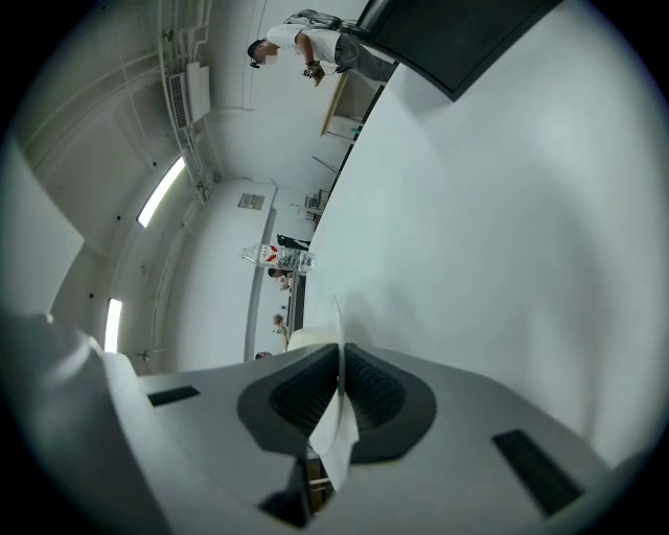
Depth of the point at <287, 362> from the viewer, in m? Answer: 0.07 m.
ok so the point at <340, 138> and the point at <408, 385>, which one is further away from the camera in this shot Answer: The point at <340, 138>.
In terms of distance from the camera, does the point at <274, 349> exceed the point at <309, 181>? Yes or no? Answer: No.
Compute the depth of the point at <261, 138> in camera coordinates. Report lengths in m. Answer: 2.35 m.
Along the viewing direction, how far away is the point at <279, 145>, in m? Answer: 2.54 m.
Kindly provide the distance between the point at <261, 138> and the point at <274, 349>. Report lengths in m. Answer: 3.88 m.
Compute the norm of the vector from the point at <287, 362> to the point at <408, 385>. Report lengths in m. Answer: 0.06 m.
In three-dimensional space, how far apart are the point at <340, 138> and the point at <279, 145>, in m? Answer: 1.51 m.
